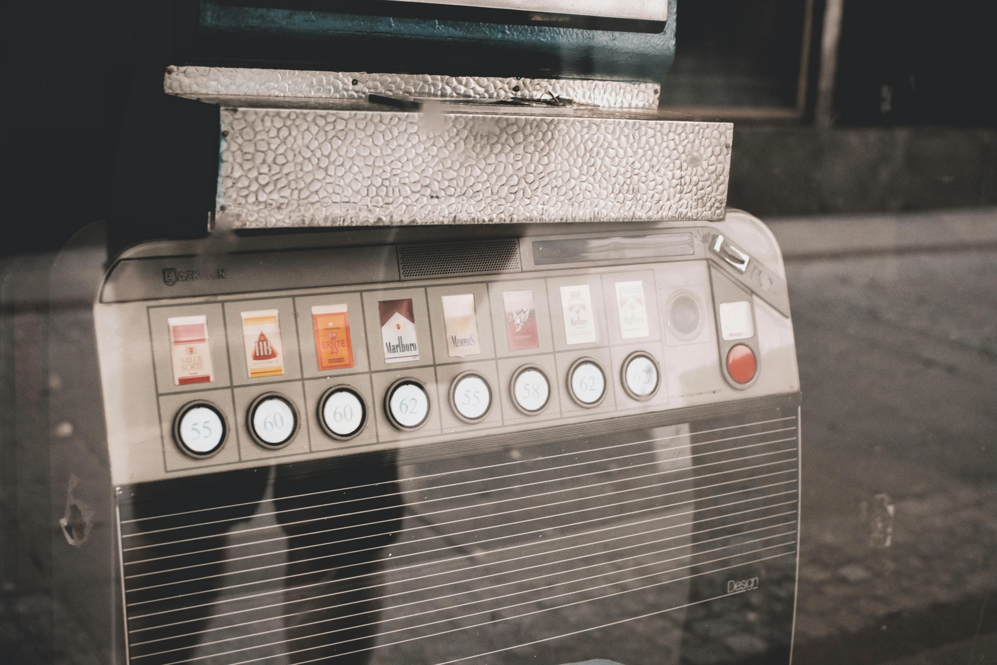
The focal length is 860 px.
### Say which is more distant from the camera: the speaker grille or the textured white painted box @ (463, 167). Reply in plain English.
I'd go with the speaker grille.

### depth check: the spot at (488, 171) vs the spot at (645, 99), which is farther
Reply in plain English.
It's the spot at (645, 99).

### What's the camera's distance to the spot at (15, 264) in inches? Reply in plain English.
The spot at (15, 264) sits about 41.2 in away.

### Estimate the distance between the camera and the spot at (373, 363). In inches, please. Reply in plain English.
I'd say 37.1 in.

